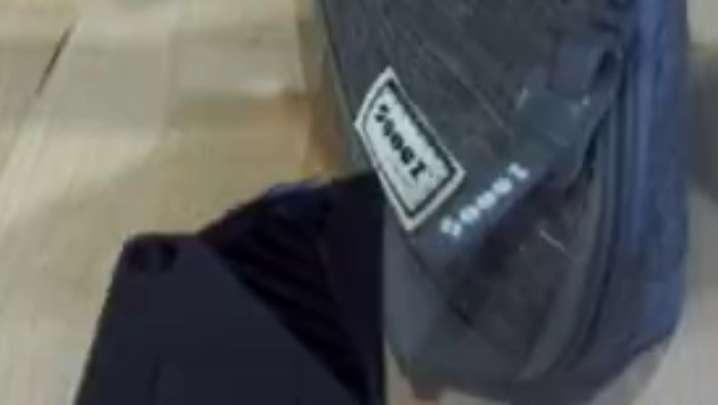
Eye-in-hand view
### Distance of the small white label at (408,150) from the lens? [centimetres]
Somewhere near 22.2 cm.

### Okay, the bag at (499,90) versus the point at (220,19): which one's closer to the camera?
Closer: the bag at (499,90)

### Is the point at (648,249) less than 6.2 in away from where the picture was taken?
No.

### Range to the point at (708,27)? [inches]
Approximately 12.2 in.

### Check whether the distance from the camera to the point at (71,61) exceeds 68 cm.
No.

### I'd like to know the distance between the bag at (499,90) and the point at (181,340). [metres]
roughly 0.091 m

